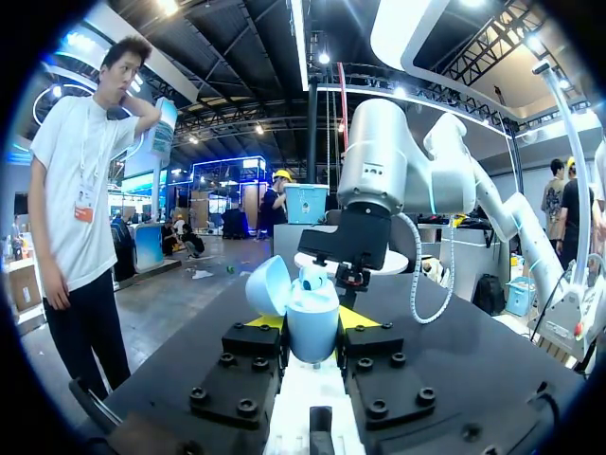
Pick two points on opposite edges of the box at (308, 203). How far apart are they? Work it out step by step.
Physical size ≈ 31.0 cm
Opposite edges: (286, 203), (325, 204)
Apparent size = sqrt((325 - 286)^2 + (204 - 203)^2) = 39 px
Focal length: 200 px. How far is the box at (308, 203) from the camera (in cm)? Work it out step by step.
Depth = focal length * physical size / apparent size = 200 * 31.0 / 39 = 159.0 cm
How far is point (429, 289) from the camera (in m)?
0.52
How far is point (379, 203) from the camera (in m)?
0.24
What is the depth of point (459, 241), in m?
1.66
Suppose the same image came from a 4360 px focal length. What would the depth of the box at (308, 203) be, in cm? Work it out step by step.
Depth = focal length * physical size / apparent size = 4360 * 31.0 / 39 = 3465.6 cm
